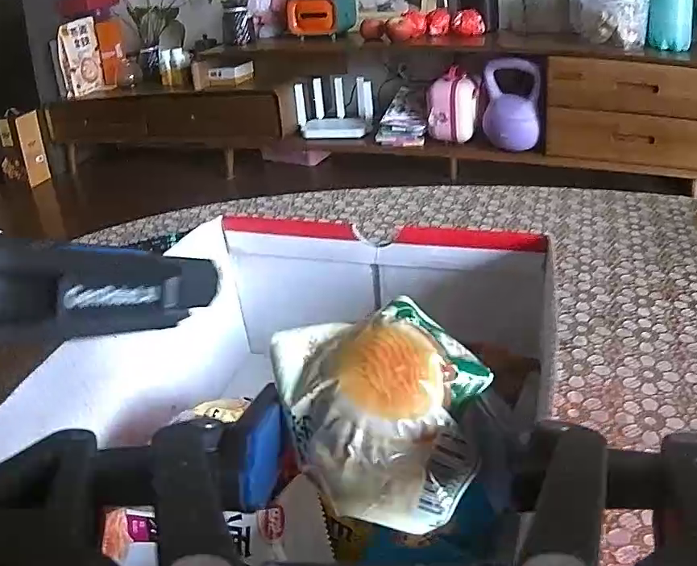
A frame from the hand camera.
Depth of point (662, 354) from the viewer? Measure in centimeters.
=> Around 36.7cm.
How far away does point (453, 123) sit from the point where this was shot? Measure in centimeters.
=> That's 164.7cm.
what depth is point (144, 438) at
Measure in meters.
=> Around 0.306m.
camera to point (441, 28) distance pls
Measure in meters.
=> Roughly 1.648m from the viewpoint.
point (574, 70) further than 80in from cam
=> No.
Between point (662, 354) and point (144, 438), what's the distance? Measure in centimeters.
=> Roughly 33.0cm in a straight line.
